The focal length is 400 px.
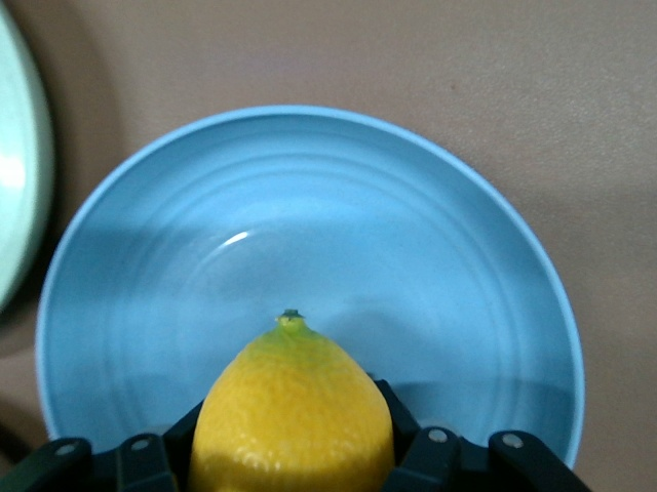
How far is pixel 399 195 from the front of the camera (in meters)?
0.144

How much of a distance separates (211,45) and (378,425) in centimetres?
15.2

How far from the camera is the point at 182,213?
6.18 inches

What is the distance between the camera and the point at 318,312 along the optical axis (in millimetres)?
160

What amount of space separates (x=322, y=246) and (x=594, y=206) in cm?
10.2

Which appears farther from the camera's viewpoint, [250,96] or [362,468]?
[250,96]

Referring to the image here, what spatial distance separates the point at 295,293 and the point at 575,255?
10.8 centimetres

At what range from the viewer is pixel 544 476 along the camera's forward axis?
0.094m

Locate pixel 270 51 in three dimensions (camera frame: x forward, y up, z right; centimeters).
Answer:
(15.5, 7.7, -2.4)

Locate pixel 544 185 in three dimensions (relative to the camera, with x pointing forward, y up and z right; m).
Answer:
(0.147, 0.023, 0.080)

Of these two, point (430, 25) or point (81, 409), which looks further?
point (81, 409)

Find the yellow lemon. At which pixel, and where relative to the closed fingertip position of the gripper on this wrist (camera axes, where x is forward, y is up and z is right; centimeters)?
(292, 409), offset (-6.2, 1.8, 0.1)

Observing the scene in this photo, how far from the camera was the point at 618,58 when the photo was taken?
0.454 ft

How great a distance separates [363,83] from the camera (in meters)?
0.152

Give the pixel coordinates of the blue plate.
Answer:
(308, 224)

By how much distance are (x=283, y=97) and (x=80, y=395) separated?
0.151m

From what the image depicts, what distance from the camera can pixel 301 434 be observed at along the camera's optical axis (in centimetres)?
9.8

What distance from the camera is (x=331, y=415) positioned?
103 millimetres
